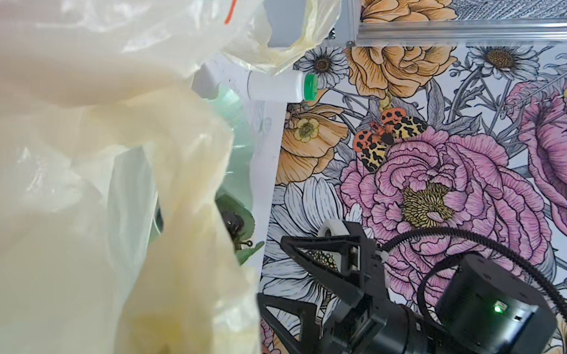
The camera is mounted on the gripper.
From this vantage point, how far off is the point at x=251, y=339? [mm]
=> about 84mm
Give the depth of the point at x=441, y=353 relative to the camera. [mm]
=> about 413mm
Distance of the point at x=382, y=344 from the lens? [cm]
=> about 40.3cm
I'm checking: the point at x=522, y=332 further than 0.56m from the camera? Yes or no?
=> no
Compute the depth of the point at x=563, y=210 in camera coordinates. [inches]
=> about 33.2in
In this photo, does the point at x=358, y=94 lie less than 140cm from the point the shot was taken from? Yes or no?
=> yes
